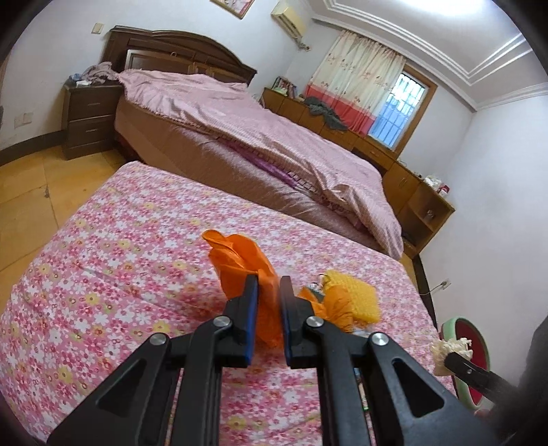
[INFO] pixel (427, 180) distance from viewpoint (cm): 203
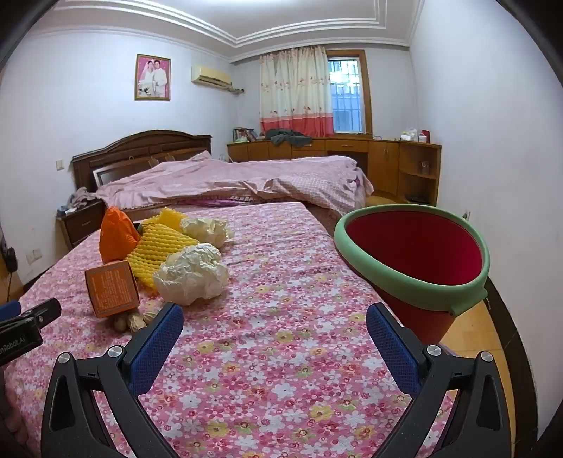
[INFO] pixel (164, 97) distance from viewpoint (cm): 203
